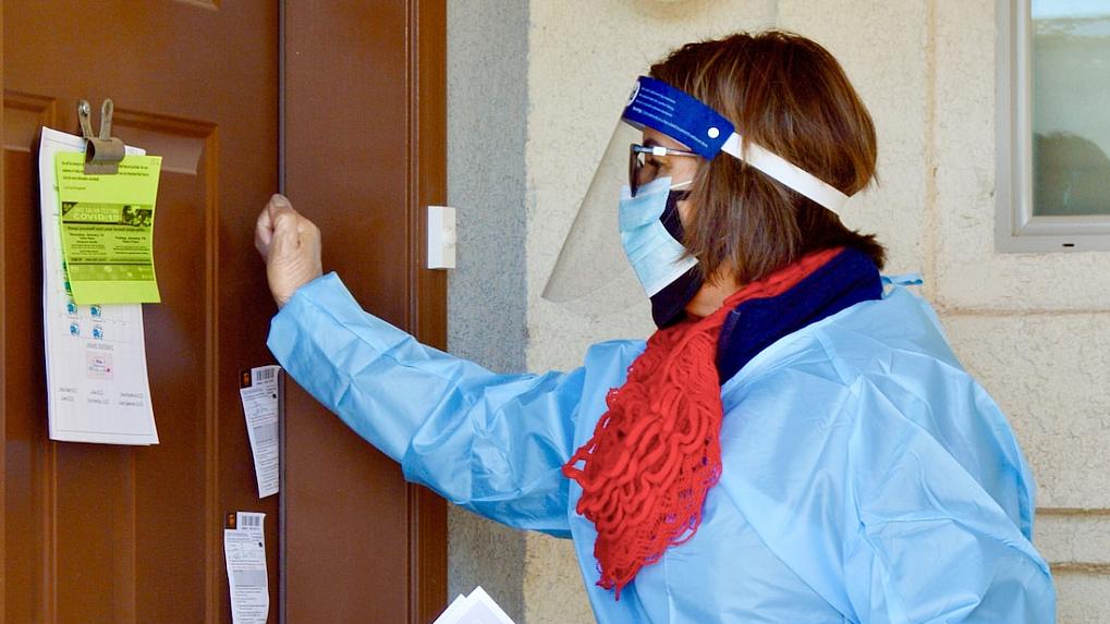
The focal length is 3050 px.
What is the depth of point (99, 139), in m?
3.000
